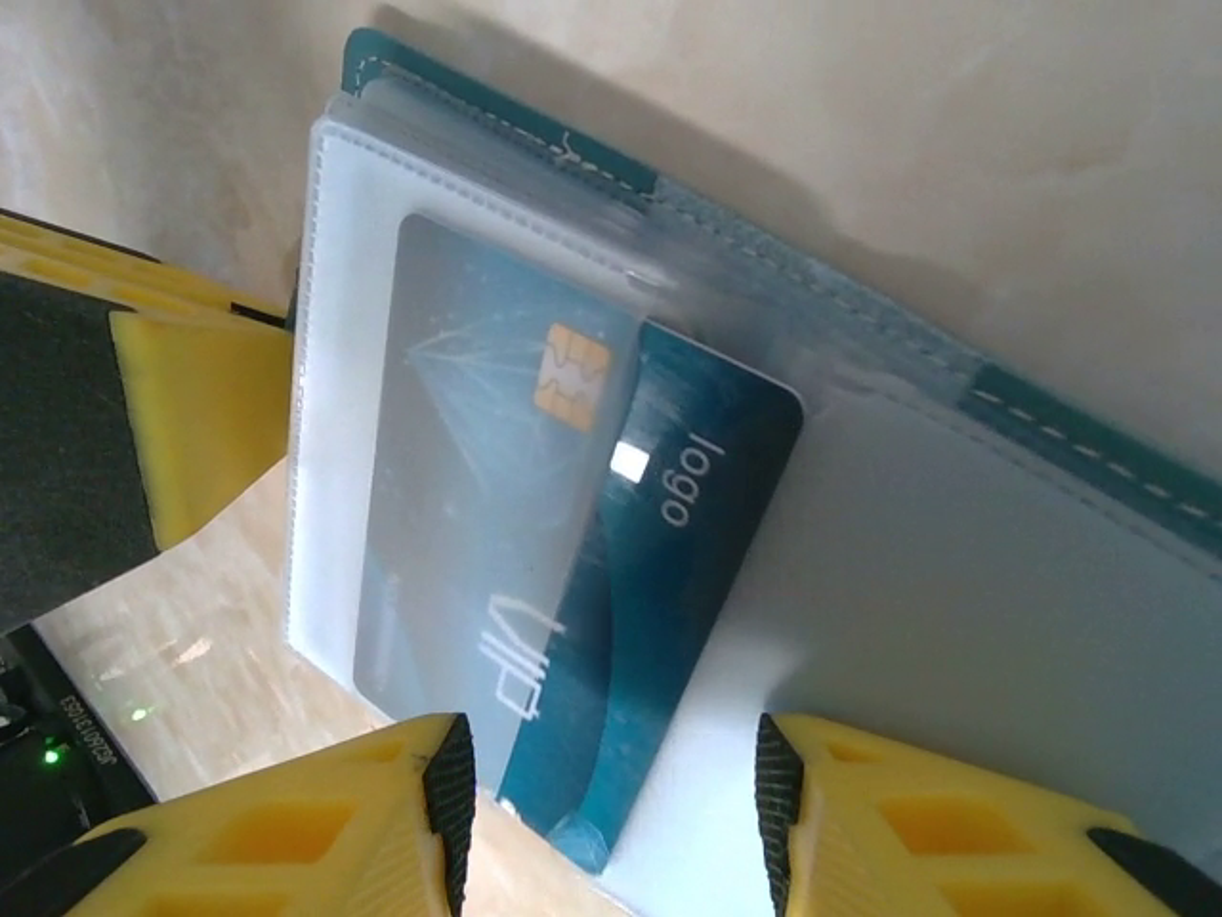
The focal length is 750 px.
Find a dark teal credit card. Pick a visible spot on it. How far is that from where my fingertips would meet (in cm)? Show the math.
Where the fingertips would meet: pixel (616, 750), depth ≈ 9.3 cm
Dark teal credit card: pixel (711, 428), depth ≈ 8.0 cm
Forward = object depth − fingertip depth = 8.0 − 9.3 = -1.3 cm
Right of the fingertips ≈ 1.0 cm
Down from the fingertips ≈ -3.9 cm
Distance = √(forward² + right² + down²) = √((-1.3)² + 1.0² + (-3.9)²) = 4.2 cm
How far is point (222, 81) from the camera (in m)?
0.14
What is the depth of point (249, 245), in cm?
15.2
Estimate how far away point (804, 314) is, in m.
0.08
